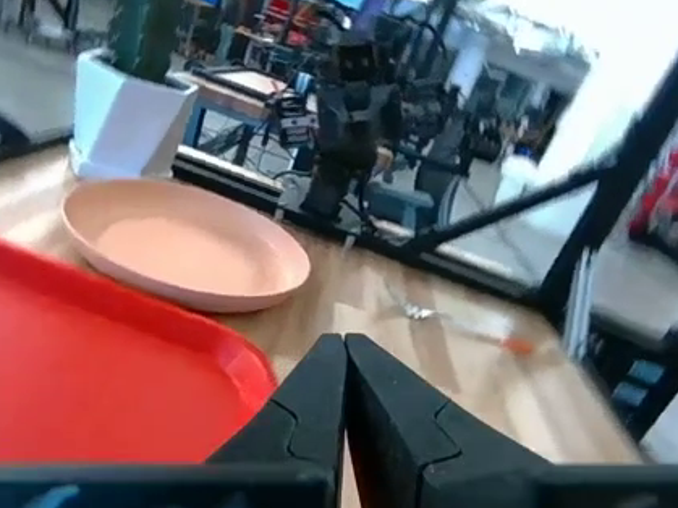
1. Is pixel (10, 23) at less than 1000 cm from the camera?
yes
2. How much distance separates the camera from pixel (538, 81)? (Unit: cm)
418.9 cm
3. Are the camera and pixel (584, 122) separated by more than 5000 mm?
no
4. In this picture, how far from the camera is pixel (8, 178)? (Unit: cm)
54.8 cm
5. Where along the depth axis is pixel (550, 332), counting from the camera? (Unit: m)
0.748 m
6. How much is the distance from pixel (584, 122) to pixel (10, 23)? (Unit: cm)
525.3 cm
